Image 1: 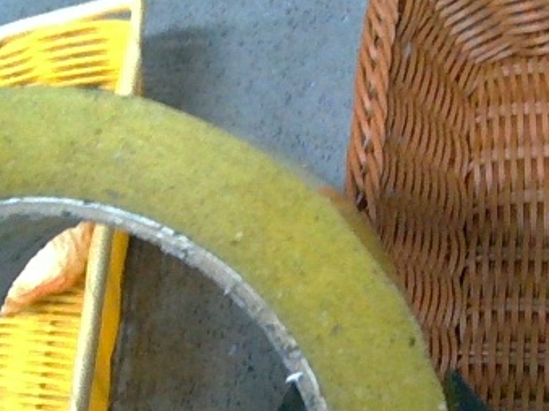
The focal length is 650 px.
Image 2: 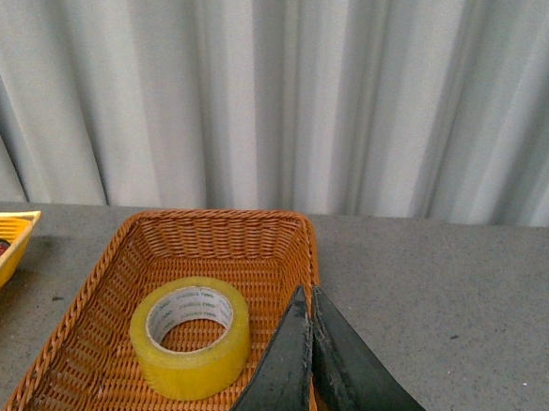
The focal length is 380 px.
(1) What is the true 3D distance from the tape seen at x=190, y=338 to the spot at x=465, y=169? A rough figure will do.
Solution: approx. 484 millimetres
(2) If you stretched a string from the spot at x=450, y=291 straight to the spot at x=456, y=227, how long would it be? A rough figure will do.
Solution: approx. 164 millimetres
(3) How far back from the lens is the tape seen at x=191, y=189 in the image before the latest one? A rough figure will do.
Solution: approx. 85 millimetres
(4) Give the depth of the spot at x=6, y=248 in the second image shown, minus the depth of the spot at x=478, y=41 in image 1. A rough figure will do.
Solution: 186 millimetres
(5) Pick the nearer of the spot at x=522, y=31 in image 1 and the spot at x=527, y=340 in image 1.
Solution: the spot at x=527, y=340 in image 1
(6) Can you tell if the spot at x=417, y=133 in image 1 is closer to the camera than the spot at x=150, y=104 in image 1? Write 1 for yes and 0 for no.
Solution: 0
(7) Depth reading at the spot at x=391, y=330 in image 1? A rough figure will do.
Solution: approx. 83 millimetres
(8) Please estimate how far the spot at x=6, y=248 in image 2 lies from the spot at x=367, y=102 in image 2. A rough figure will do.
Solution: approx. 536 millimetres
